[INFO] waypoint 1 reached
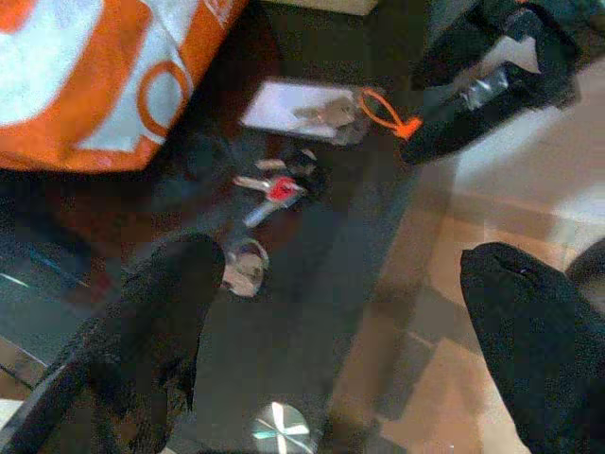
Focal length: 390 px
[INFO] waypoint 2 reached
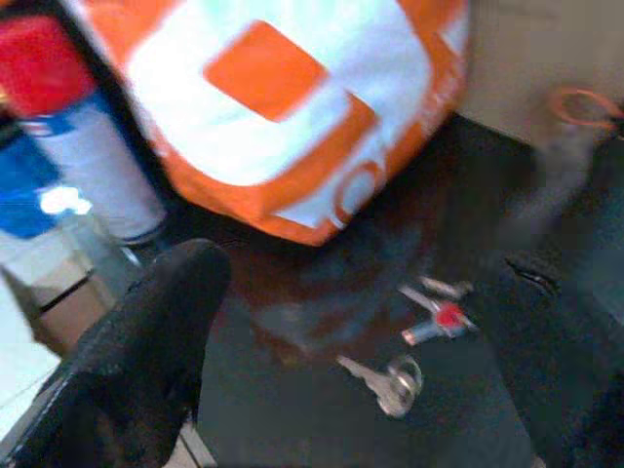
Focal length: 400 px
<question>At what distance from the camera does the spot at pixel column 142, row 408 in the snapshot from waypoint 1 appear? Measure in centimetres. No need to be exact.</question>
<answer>6 cm.</answer>
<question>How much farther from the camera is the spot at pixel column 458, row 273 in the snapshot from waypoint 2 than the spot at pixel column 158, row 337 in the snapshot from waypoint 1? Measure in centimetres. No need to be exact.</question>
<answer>25 cm.</answer>
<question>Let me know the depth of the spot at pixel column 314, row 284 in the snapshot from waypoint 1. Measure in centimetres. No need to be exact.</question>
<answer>25 cm.</answer>
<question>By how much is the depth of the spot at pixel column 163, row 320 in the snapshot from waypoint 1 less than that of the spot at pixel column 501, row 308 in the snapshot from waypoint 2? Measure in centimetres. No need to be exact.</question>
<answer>2 cm.</answer>
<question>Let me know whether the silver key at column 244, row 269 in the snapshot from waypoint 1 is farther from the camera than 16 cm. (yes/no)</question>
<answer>Yes.</answer>
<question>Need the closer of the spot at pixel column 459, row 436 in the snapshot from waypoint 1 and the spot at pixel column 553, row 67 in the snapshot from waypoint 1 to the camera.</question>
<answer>The spot at pixel column 553, row 67 in the snapshot from waypoint 1.</answer>
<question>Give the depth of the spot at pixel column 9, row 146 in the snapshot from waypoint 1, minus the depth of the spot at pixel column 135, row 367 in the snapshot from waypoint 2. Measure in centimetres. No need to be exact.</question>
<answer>20 cm.</answer>
